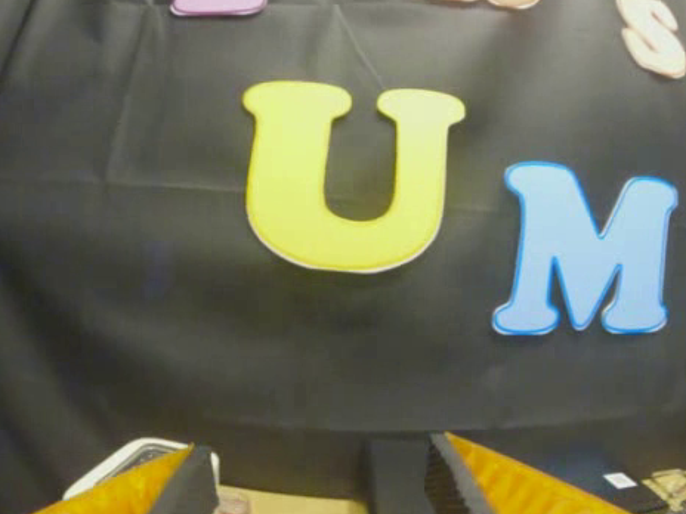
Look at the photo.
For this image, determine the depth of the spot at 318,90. 29.4 inches or so.
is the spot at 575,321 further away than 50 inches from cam no
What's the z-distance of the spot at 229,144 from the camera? The depth is 29.0 inches.
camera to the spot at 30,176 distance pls It's 26.9 inches away.
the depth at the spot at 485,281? Somewhere near 29.1 inches.
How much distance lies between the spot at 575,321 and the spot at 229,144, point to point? It comes to 26.4 inches.
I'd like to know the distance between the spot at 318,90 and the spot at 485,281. The distance is about 17.7 inches.
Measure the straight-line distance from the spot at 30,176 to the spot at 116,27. Best guess: 14.5 inches.
